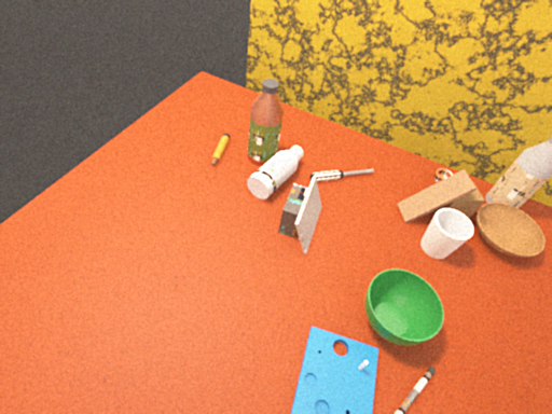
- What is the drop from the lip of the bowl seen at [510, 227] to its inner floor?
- 3.2 cm
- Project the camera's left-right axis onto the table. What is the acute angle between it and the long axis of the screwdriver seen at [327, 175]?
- 15 deg
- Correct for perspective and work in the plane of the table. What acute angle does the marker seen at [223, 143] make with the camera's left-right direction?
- 78 deg
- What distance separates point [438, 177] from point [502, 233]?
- 17.2 cm
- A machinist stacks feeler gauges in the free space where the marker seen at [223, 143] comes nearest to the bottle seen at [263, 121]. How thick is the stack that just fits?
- 4.9 cm
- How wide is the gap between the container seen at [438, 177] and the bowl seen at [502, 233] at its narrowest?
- 9.2 cm
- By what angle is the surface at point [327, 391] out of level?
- 0 deg
